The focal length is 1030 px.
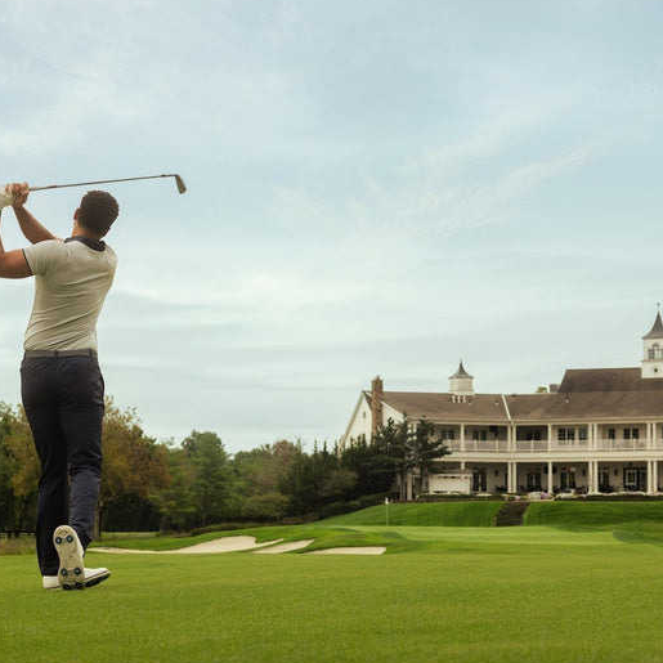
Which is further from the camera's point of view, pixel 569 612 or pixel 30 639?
pixel 569 612

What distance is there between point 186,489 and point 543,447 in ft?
88.5

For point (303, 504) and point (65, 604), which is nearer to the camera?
point (65, 604)

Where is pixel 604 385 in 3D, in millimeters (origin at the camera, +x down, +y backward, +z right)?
(4172, -80462, 21103)

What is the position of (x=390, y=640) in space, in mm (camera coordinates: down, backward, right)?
(1153, -3880, 220)

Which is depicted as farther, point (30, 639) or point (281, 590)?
point (281, 590)

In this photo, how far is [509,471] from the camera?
79328 mm

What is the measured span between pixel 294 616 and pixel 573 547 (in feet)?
70.0

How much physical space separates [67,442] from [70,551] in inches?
29.5

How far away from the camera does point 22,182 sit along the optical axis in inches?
263

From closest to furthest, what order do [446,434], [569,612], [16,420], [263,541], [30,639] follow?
[30,639] < [569,612] < [263,541] < [16,420] < [446,434]

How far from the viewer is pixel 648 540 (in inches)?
1344

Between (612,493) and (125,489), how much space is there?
111 feet

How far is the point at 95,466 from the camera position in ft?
21.7

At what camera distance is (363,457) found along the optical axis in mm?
70940

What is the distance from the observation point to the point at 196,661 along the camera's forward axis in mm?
3450

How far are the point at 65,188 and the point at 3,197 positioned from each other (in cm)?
70

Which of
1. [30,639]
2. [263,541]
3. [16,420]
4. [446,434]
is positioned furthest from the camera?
[446,434]

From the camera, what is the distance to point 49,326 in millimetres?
6525

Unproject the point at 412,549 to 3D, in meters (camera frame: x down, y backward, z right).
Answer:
(5.09, -24.28, 1.89)

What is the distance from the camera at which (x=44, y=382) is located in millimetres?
6424

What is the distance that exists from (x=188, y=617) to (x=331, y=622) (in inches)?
28.4

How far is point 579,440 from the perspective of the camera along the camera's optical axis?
78864 millimetres
